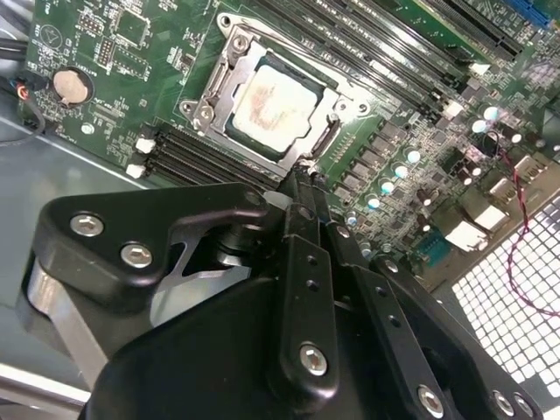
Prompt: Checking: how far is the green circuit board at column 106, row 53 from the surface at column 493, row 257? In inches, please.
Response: 10.6 in

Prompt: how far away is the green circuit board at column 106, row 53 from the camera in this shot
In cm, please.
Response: 20.3 cm

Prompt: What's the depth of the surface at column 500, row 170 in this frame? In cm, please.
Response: 22.7 cm

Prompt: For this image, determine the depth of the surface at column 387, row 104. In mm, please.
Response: 212 mm

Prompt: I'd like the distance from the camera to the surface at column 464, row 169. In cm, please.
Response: 22.7 cm

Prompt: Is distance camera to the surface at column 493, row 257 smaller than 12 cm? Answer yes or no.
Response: no

